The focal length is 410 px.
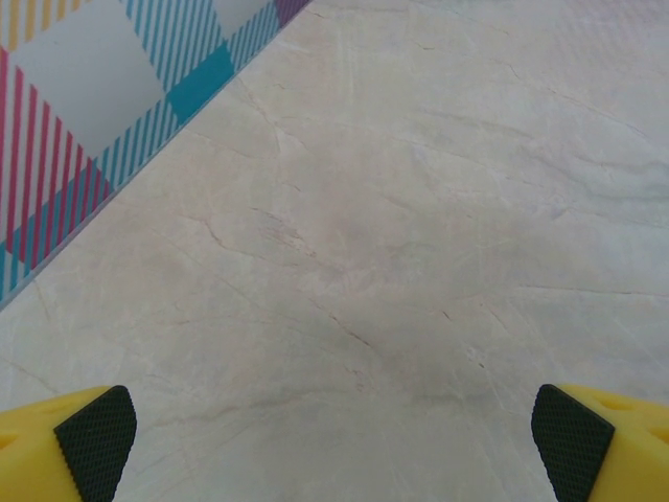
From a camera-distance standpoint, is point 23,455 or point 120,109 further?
point 120,109

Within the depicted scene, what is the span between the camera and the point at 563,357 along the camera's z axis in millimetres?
180

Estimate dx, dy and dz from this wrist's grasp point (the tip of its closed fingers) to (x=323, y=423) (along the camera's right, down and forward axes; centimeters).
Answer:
(-0.3, 3.9, 8.5)

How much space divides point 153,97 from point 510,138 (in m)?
0.276

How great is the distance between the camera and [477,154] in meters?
0.253

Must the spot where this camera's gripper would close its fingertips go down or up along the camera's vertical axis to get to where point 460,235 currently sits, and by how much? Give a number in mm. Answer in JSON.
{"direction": "up", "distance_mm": 44}

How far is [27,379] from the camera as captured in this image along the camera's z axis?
0.207 meters

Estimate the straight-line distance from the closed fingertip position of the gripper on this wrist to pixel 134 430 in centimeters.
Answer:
4.7

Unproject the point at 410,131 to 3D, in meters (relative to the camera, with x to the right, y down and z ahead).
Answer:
(0.054, -0.080, 0.271)

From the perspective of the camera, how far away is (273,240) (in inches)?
9.32

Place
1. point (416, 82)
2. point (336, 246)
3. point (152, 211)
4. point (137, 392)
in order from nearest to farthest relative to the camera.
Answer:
point (137, 392)
point (336, 246)
point (152, 211)
point (416, 82)

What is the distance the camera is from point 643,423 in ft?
0.231

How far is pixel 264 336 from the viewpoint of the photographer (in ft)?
0.669

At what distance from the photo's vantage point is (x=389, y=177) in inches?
9.90

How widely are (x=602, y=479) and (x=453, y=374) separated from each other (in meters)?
0.112

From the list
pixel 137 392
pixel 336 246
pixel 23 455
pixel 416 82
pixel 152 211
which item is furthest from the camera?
pixel 416 82

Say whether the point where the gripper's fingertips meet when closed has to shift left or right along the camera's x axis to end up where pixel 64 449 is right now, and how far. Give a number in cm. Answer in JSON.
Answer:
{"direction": "left", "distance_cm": 4.7}

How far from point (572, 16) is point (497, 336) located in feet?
0.933

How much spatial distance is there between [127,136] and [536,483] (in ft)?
1.133

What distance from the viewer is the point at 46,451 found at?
0.067 meters

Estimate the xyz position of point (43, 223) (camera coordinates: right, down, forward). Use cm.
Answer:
(-20.4, -2.1, 29.0)

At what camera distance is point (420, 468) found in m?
0.164

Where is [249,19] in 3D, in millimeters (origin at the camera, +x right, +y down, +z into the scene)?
(-78, -228, 399)

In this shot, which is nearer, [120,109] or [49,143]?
[49,143]

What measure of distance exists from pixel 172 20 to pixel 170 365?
27.4 centimetres

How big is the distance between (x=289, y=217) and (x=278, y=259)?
0.098ft

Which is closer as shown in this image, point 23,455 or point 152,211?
point 23,455
